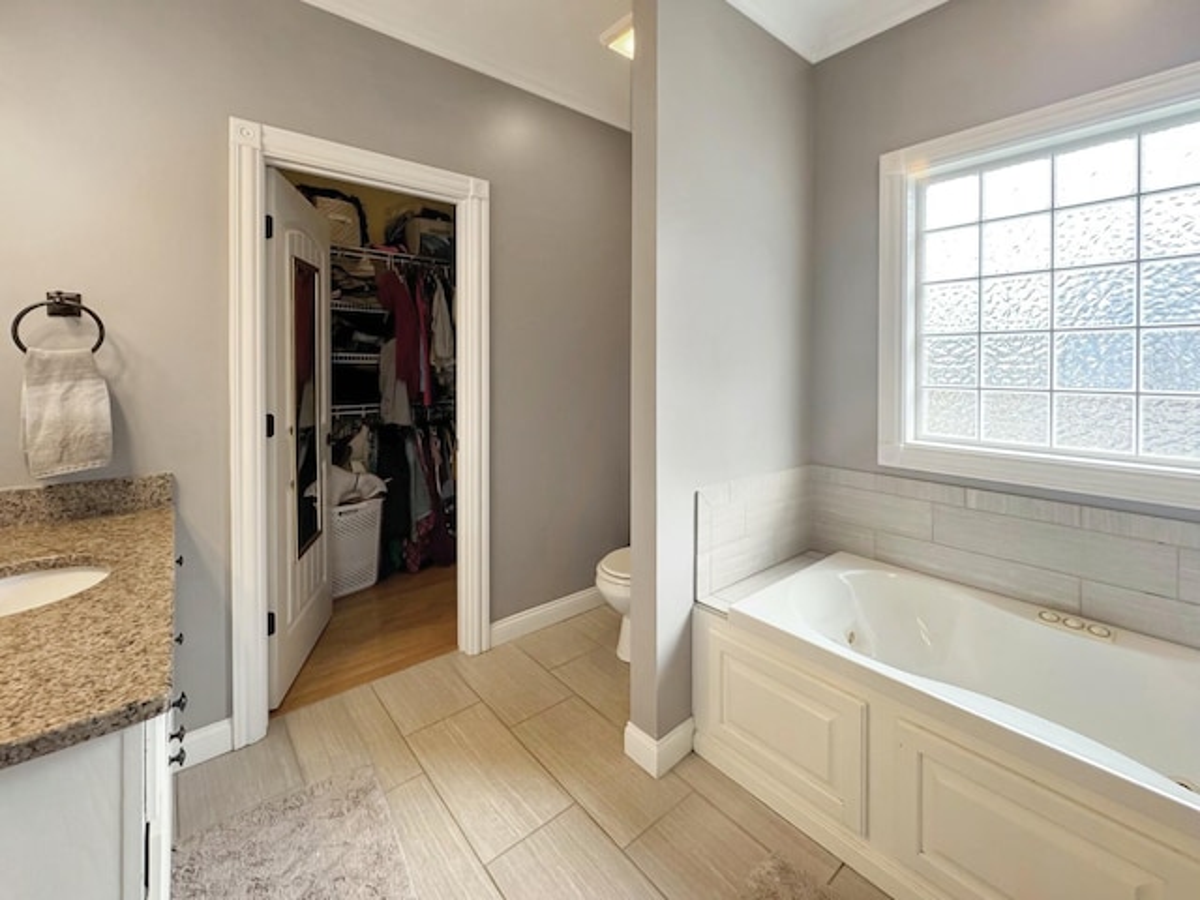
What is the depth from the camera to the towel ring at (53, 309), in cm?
147.4
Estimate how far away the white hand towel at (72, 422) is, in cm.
142.6
